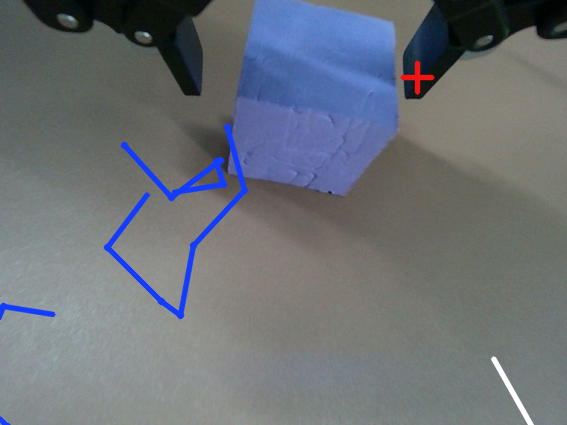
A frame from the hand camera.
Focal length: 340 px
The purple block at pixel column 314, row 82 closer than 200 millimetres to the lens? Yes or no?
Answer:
Yes.
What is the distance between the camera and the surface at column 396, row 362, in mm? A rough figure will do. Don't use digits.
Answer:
One hundred forty-eight millimetres.
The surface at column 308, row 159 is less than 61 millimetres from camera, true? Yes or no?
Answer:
No.
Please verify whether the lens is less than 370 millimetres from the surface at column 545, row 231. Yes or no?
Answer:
Yes.
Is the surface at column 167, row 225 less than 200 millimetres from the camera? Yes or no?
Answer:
Yes.
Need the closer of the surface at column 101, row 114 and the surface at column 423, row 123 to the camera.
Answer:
The surface at column 101, row 114.
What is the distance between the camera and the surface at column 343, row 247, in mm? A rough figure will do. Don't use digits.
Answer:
One hundred sixty-five millimetres.
